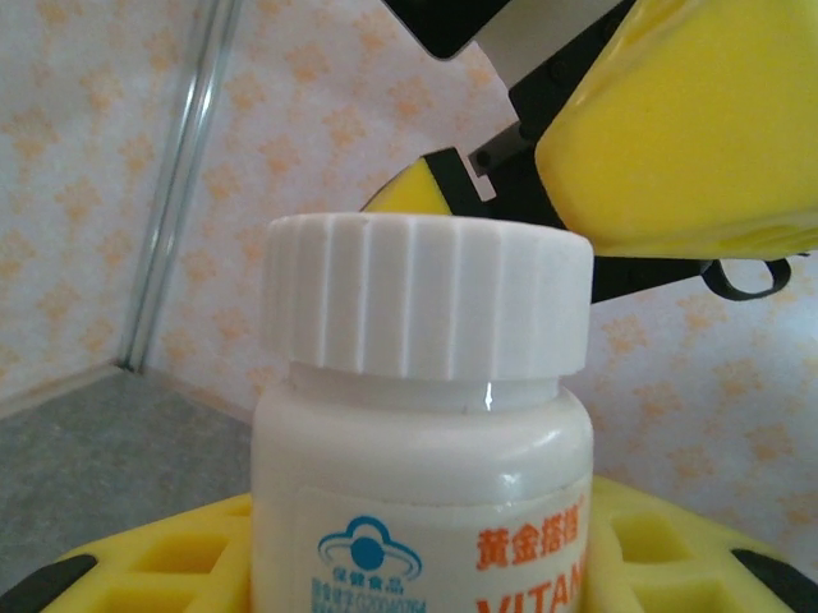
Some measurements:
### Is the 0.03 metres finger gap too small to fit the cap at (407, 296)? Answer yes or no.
no

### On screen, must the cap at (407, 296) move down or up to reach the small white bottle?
down

